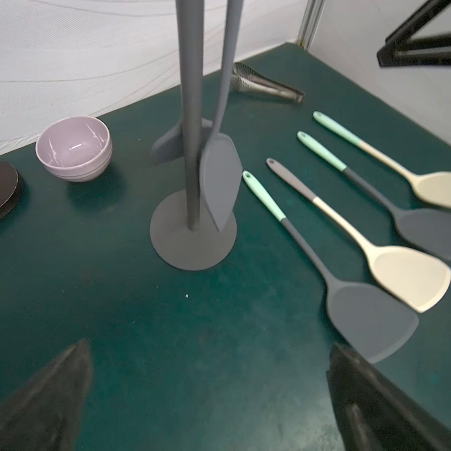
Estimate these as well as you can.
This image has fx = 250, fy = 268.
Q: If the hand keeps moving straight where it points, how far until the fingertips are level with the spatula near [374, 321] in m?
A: about 0.166 meters
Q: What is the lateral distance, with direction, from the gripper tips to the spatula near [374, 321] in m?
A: 0.209 meters right
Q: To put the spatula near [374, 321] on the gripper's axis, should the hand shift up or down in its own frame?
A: down
